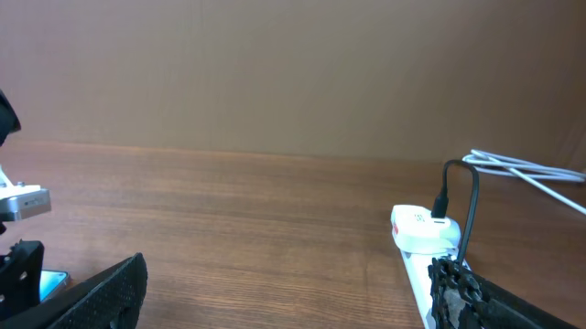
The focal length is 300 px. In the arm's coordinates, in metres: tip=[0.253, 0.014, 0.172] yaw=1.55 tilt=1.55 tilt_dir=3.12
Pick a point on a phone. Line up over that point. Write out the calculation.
Phone: at (56, 279)
Spot straight below the gripper: below the image
Error right in the image: about -0.241 m
Error up in the image: about 0.155 m
Image right, in the arm's axes = (cos(yaw), sin(yaw)) = (cos(1.55), sin(1.55)) = (0.021, 1.000)
Image up, in the arm's axes = (-sin(yaw), cos(yaw)) = (-1.000, 0.021)
Move = error right * image right + error up * image up = -0.241 * (0.021, 1.000) + 0.155 * (-1.000, 0.021) = (-0.160, -0.238) m
New position = tip + move = (0.253, 0.014) + (-0.160, -0.238) = (0.093, -0.224) m
Distance to move = sqrt((-0.160)^2 + (-0.238)^2) = 0.287 m
Lined up already (within 0.02 m)? 0.287 >= 0.02, so no
